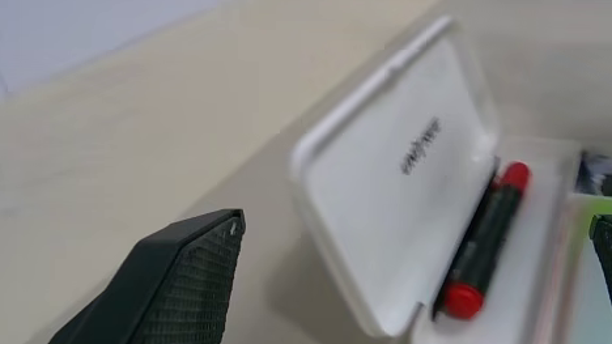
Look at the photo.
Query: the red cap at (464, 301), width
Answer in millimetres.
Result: Just about 16 mm.
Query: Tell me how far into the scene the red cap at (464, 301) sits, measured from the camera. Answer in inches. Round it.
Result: Roughly 8 in.
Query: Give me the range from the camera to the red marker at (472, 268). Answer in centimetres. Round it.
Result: The red marker at (472, 268) sits about 22 cm away.
